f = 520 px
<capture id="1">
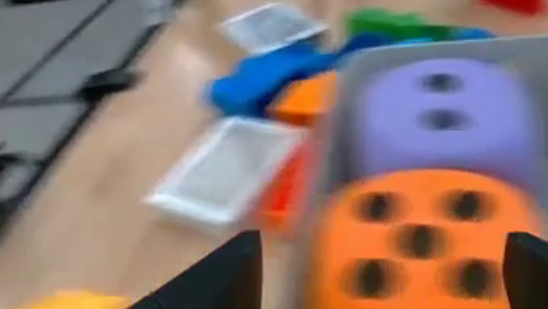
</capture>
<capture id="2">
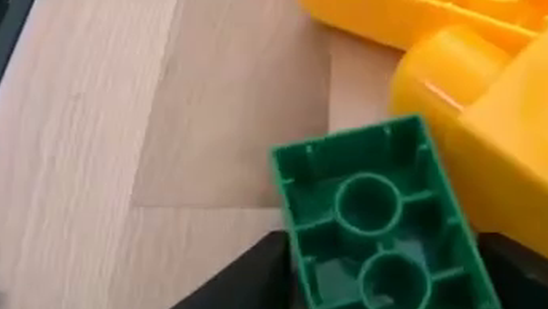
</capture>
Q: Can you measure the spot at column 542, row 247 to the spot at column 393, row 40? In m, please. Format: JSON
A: {"value_m": 0.064}
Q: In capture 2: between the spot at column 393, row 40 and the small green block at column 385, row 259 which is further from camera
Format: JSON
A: {"value": "spot at column 393, row 40"}
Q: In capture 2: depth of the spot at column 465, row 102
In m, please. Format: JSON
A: {"value_m": 0.098}
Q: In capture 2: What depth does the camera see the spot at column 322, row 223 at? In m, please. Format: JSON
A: {"value_m": 0.092}
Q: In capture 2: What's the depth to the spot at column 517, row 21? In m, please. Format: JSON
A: {"value_m": 0.113}
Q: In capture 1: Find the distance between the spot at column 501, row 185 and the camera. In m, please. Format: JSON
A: {"value_m": 0.181}
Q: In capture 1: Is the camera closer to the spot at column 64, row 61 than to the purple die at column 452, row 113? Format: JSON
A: {"value": false}
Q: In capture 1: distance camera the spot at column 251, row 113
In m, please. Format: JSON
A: {"value_m": 0.370}
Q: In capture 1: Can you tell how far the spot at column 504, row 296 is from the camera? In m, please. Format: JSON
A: {"value_m": 0.142}
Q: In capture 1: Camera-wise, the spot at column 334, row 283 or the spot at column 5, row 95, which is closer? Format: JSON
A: {"value": "spot at column 334, row 283"}
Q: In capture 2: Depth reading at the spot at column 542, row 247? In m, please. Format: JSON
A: {"value_m": 0.093}
